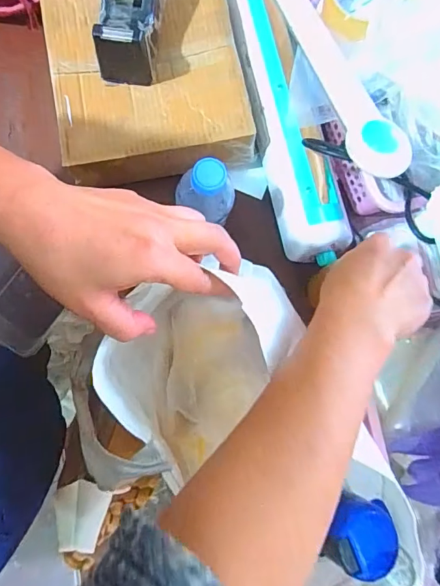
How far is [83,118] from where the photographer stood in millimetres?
441

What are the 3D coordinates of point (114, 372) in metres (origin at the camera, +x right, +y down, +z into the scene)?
(-0.077, 0.055, 0.309)

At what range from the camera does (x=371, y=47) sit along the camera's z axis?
0.41 m

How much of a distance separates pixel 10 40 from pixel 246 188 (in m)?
0.39

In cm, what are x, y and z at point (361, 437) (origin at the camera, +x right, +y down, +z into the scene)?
(9.0, 9.0, 29.2)

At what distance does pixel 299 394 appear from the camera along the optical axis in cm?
24.4

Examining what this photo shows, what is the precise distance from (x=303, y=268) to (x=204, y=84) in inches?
10.08

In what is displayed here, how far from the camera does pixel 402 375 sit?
47.1cm

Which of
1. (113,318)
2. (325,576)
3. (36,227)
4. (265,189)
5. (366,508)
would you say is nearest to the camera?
(36,227)

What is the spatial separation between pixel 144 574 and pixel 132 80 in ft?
1.47

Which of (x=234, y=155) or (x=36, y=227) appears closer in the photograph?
(x=36, y=227)

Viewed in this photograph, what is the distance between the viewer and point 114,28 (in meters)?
0.38

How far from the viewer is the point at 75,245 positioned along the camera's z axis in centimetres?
21.4

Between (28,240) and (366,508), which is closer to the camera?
(28,240)

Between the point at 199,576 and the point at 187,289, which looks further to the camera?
the point at 187,289

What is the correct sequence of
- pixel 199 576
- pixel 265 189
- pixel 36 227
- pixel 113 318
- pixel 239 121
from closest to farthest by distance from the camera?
1. pixel 199 576
2. pixel 36 227
3. pixel 113 318
4. pixel 239 121
5. pixel 265 189

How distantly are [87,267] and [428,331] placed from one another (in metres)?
0.39

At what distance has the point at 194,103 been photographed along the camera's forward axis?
0.45 m

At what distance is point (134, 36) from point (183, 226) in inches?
10.50

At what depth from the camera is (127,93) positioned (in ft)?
1.48

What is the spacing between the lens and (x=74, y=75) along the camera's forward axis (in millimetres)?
441

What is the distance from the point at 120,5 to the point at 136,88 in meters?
0.09

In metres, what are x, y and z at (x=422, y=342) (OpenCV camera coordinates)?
(0.214, 0.048, 0.470)
